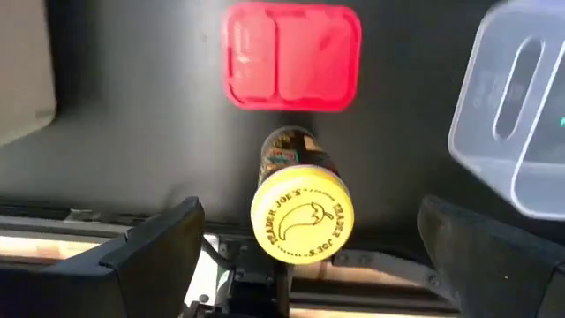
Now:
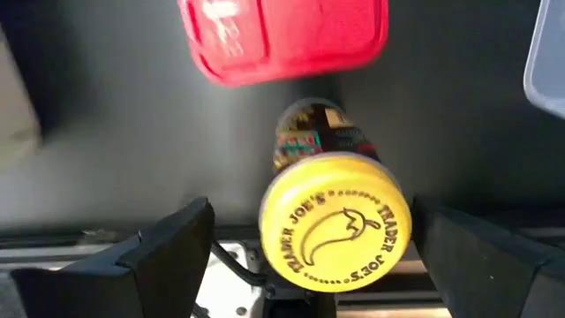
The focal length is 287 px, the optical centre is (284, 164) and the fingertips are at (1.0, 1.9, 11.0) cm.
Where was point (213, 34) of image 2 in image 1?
[241, 72]
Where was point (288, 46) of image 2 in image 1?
[290, 90]
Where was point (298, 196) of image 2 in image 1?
[283, 189]
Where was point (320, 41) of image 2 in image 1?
[312, 90]
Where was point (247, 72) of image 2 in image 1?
[258, 102]
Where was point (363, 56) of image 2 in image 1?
[338, 104]
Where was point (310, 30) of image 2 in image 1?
[306, 82]
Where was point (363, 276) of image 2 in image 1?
[317, 253]
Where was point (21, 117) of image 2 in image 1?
[47, 98]
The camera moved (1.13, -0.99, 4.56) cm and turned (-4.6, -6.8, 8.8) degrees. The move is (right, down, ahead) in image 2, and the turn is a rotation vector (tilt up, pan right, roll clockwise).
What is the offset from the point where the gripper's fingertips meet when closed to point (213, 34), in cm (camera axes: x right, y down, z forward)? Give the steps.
Same point in image 1: (241, 72)
Lens distortion: small
Corrected for the turn = (241, 72) rotated by (4.6, 6.8, -8.8) degrees = (259, 53)
Shift in x = 259 - 213 = 46 px
Pixels from centre = 259 - 284 = -25 px
Depth = (focal length × move right - pixels from centre × move ahead) / shift = (287 × 1.13 - (-25) × 4.56) / 46 = (324.31 - (-114)) / 46 = 438.31 / 46 = 9.5 cm
Right of the camera = (x - centre x) × depth / focal length = (213 - 284) × 9.5 / 287 = -2.4 cm
Down from the camera = (y - centre y) × depth / focal length = (34 - 164) × 9.5 / 287 = -4.3 cm
Offset = (right, down, depth) - fingertips = (-2.4, -4.3, 9.5) - (1.0, 1.9, 11.0) = (-3.4, -6.2, -1.5) cm
Between the fingers? no
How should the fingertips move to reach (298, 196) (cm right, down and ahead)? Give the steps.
Same point in image 1: (283, 189)
Lens distortion: small
Corrected for the turn = (283, 189) rotated by (4.6, 6.8, -8.8) degrees = (319, 163)
Shift in y = 163 - 196 = -33 px
Pixels from centre = 163 - 164 = -1 px
Depth = (focal length × move down - pixels from centre × move ahead) / shift = (287 × (-0.99) - (-1) × 4.56) / (-33) = (-284.13 - (-4.56)) / (-33) = -279.57 / (-33) = 8.5 cm
Right of the camera = (x - centre x) × depth / focal length = (298 - 284) × 8.5 / 287 = 0.4 cm
Down from the camera = (y - centre y) × depth / focal length = (196 - 164) × 8.5 / 287 = 0.9 cm
Offset = (right, down, depth) - fingertips = (0.4, 0.9, 8.5) - (1.0, 1.9, 11.0) = (-0.6, -1.0, -2.5) cm
Between the fingers? maybe
